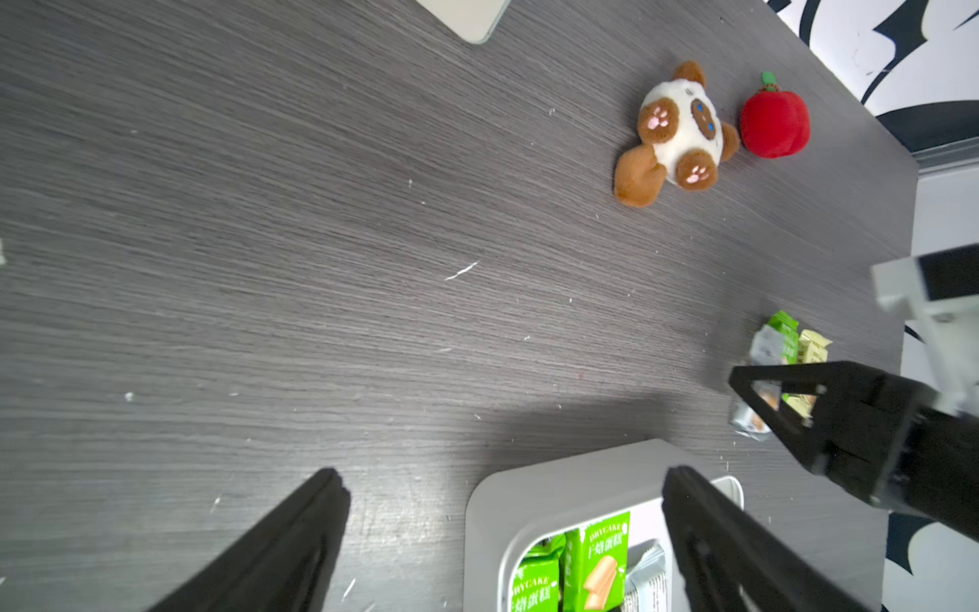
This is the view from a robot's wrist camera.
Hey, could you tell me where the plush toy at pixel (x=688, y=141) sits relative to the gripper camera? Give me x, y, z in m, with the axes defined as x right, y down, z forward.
0.141, -0.106, 0.248
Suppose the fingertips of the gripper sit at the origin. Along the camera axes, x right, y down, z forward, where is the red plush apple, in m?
0.254, -0.206, 0.211
